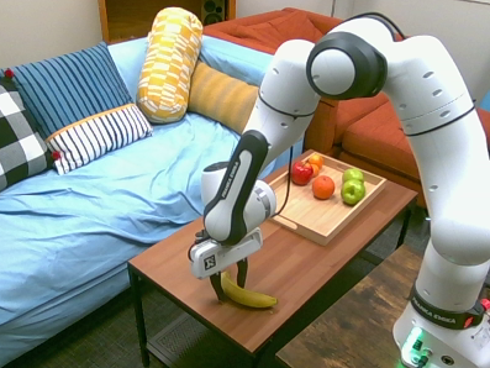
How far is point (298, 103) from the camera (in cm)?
87.2
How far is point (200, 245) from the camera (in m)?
1.125
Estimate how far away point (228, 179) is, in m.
0.950
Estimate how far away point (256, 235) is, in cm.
120.5
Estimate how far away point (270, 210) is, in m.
1.056
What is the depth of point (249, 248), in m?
1.207
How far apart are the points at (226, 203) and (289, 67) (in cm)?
28.5
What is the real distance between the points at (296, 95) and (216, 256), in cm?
44.9
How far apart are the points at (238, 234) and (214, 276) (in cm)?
22.6
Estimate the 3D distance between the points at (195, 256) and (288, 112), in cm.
41.0
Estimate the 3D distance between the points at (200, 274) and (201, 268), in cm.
1.5
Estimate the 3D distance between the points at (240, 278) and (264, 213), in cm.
27.5
